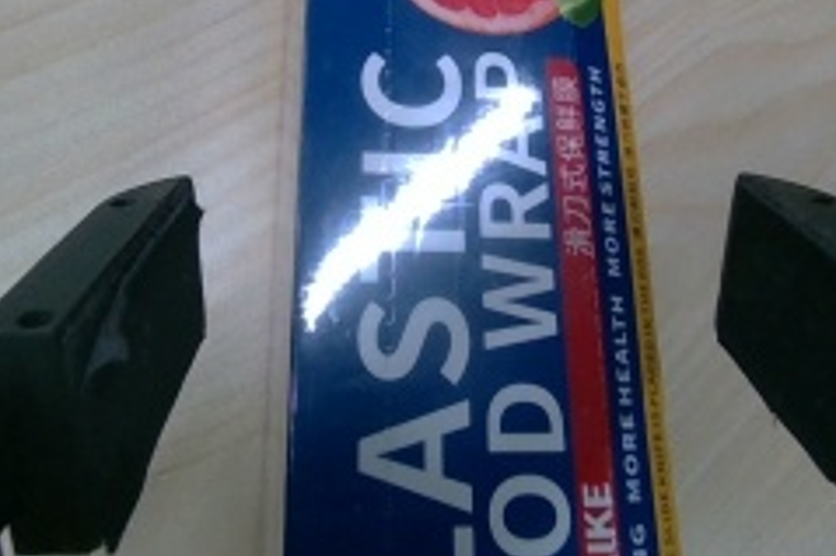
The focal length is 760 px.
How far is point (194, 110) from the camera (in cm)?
15.2
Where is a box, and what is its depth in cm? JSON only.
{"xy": [477, 480], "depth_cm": 8.9}
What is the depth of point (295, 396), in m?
0.090
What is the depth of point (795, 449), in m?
0.158
